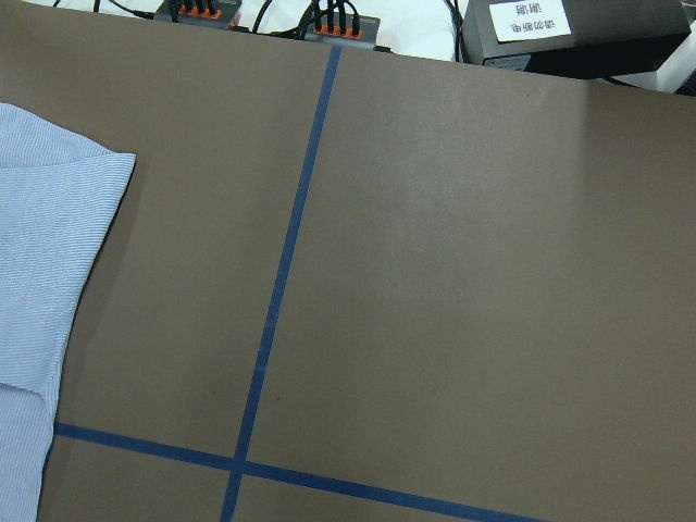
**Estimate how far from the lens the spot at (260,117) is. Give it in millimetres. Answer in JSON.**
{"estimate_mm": 486}

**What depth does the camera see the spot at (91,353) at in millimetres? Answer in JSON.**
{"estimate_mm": 433}

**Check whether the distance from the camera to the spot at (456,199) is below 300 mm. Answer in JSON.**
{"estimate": false}

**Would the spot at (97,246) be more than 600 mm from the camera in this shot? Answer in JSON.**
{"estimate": false}

